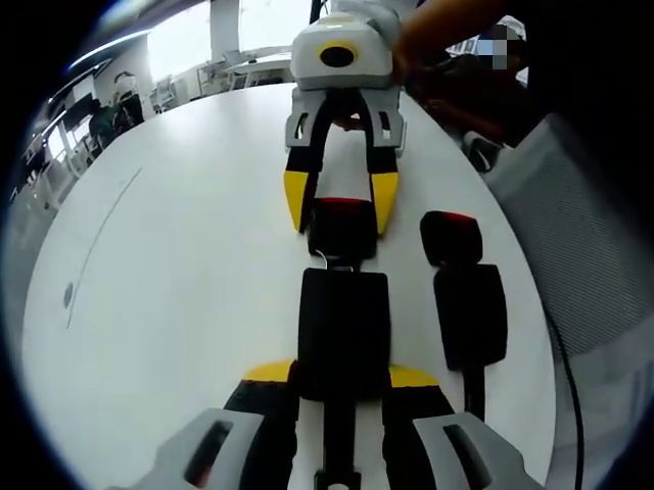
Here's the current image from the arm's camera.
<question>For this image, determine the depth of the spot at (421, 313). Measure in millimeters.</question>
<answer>146</answer>
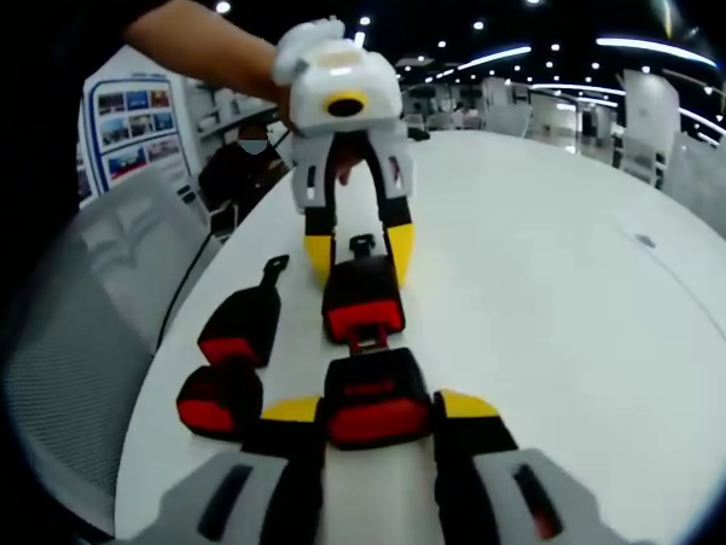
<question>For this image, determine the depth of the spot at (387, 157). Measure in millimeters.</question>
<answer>178</answer>
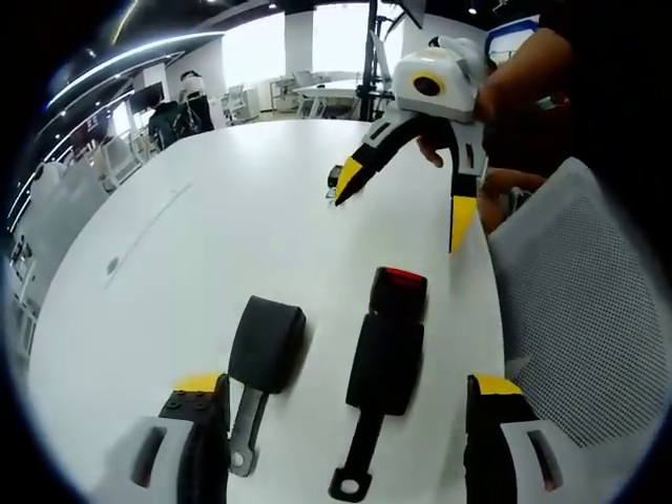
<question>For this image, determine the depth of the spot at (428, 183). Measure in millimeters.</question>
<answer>350</answer>
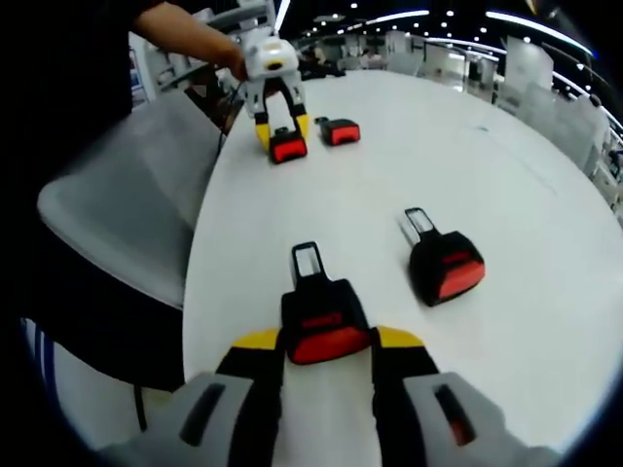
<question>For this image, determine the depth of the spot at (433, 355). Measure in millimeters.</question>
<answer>102</answer>
